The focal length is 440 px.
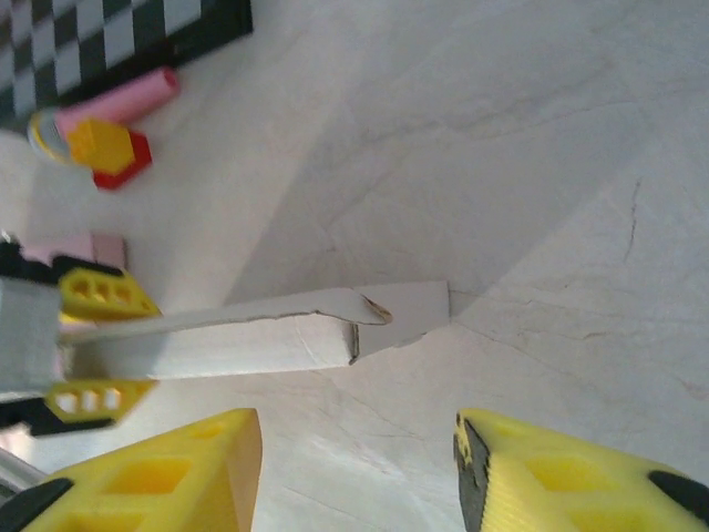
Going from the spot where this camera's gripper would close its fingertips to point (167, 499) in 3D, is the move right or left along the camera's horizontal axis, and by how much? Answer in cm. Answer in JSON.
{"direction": "left", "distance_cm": 2.7}

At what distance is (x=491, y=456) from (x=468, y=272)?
0.21 meters

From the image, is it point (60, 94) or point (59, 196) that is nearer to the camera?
point (60, 94)

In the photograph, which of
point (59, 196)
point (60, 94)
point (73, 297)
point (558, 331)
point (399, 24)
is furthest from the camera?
point (59, 196)

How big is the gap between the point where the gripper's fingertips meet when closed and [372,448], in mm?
226

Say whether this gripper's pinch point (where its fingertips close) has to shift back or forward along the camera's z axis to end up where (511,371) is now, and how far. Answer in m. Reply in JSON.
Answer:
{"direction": "forward", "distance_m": 0.166}

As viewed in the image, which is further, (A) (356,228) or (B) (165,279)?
(B) (165,279)

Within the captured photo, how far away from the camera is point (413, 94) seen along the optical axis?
0.29 meters

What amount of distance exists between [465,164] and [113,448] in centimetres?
42.7

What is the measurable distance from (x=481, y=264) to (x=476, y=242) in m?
0.01

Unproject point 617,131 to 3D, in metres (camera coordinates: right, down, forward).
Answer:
(0.147, -0.075, 0.237)

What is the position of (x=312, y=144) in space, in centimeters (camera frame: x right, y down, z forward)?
(-2.8, -9.4, 33.1)

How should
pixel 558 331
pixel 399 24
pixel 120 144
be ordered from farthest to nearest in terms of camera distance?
pixel 120 144 > pixel 399 24 > pixel 558 331

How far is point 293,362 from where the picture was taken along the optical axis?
165 mm

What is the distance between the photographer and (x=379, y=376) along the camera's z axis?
0.30 meters

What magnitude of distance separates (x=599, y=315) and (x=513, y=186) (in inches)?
3.46

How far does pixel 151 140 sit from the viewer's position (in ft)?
1.38

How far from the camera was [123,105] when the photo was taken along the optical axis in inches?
15.92

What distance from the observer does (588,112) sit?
244mm

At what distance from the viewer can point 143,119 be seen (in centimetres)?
42.8

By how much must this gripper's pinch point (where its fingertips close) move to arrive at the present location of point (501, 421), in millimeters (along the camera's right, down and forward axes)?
(28, -6, -10)

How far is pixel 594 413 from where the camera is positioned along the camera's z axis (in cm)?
23.8

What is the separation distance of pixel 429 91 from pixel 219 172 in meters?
0.19

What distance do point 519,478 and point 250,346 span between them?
12.7 centimetres

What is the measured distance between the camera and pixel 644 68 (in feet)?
0.76

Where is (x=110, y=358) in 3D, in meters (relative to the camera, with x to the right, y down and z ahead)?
(-0.128, 0.049, 0.232)
